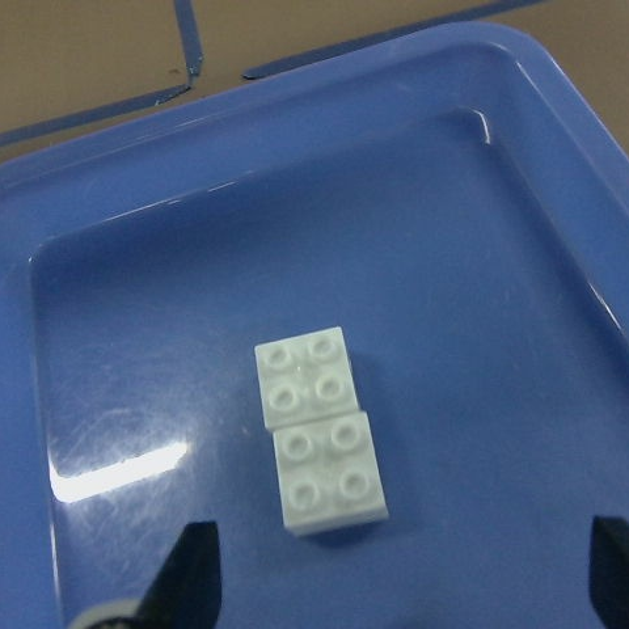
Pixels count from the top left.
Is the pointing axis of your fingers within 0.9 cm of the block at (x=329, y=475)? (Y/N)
N.
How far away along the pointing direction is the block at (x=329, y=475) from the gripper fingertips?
Approx. 3.3 cm.
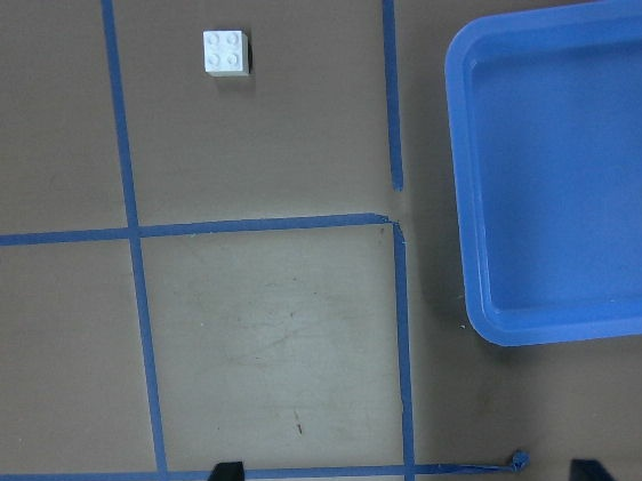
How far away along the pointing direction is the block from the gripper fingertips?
Approx. 30.8 cm.
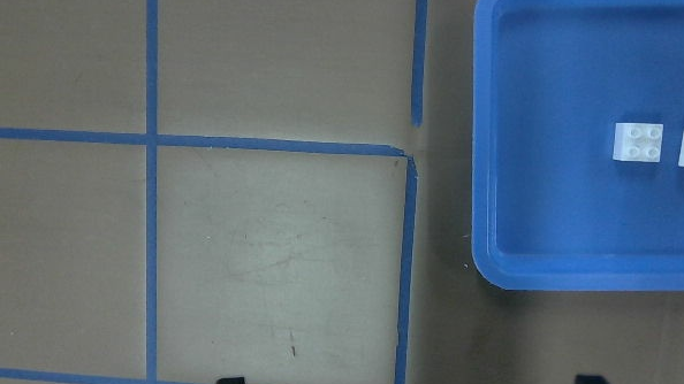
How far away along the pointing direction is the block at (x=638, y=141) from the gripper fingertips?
Approx. 29.6 cm.
